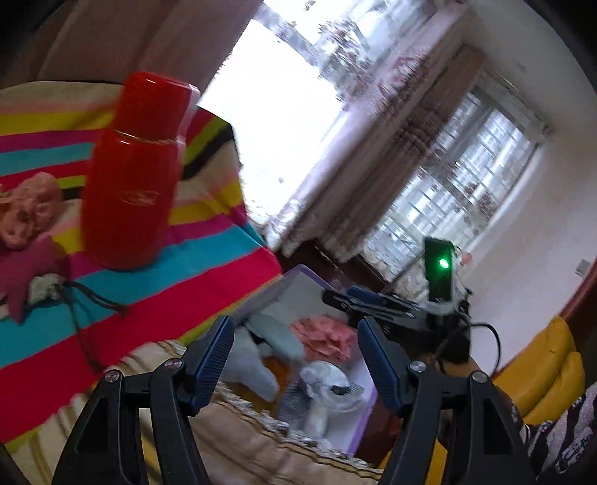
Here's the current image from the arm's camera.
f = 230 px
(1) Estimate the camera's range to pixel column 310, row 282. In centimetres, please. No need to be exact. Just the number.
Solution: 45
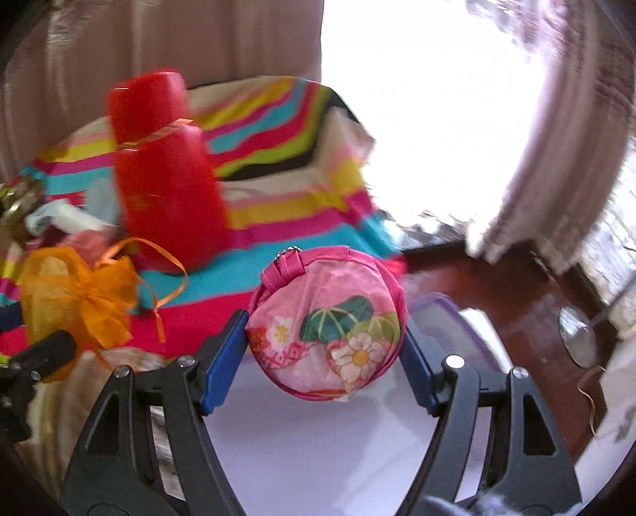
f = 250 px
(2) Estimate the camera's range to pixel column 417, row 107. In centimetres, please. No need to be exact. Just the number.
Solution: 67
